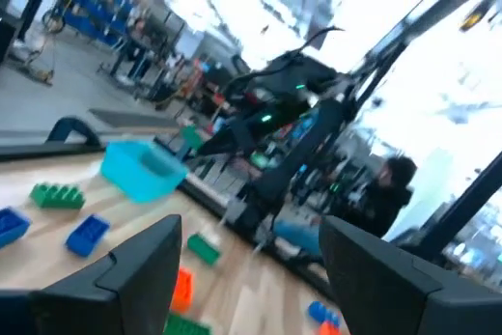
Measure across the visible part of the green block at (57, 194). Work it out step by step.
Physical size ~ 3.4 cm
Edges: (57, 185), (57, 208)
Size in the image = 208 - 185 = 23 px
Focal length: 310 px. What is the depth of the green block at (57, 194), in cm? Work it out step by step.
Distance = focal length * physical size / size in the image = 310 * 3.4 / 23 = 45.8 cm
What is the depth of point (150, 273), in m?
0.07
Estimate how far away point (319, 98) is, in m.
0.55
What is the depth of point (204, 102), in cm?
484.7
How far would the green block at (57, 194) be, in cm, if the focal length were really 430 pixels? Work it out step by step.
Distance = focal length * physical size / size in the image = 430 * 3.4 / 23 = 63.6 cm
